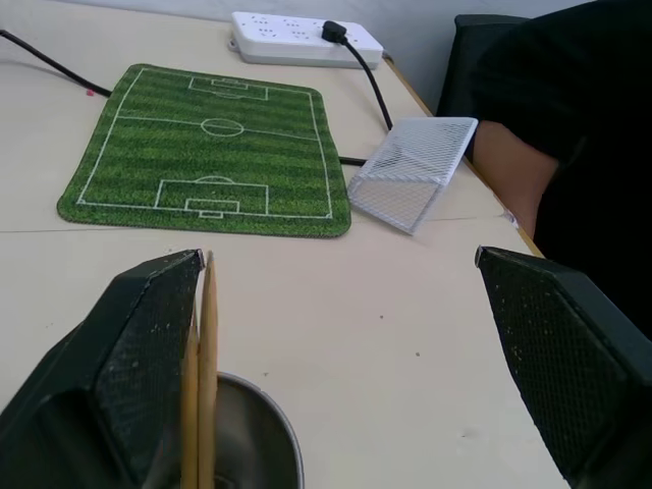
> Work out how far the surface at (394, 91) is from the camera's viewpoint.
a) 53.3 cm
b) 96.0 cm
a
> Is the distance from the camera to the surface at (475, 92) smaller than the distance from the camera to the surface at (268, 159)?
a) No
b) Yes
a
> For this image, determine the depth of the surface at (66, 311).
a) 13.1 cm
b) 4.7 cm
c) 7.9 cm
d) 21.9 cm
d
> What depth does the camera see the surface at (320, 46) at?
a) 50.9 cm
b) 26.1 cm
c) 194.1 cm
d) 99.4 cm
a
> Straight-line distance, the surface at (320, 46) to the surface at (66, 311)?
a) 43.2 cm
b) 88.2 cm
c) 21.1 cm
a
> What's the depth of the surface at (103, 369) in this frame?
a) 12.2 cm
b) 5.6 cm
c) 26.5 cm
b
> From where this photo was taken, how far away is the surface at (497, 96)?
a) 39.9 cm
b) 70.1 cm
c) 123.3 cm
d) 216.6 cm
a
> Give me the direct distance from the surface at (497, 96) to the surface at (475, 92).
a) 6.0 cm
b) 2.8 cm
b
